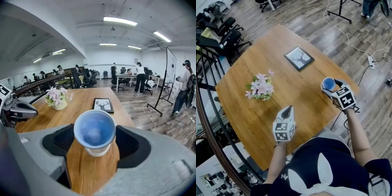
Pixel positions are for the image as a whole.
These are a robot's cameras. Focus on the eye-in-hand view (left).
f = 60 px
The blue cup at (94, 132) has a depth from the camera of eleven centimetres.
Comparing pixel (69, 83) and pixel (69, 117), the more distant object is pixel (69, 83).
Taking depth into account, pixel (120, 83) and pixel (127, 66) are three hundred eighty-three centimetres apart.
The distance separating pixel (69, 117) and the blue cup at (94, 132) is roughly thirty-one centimetres.
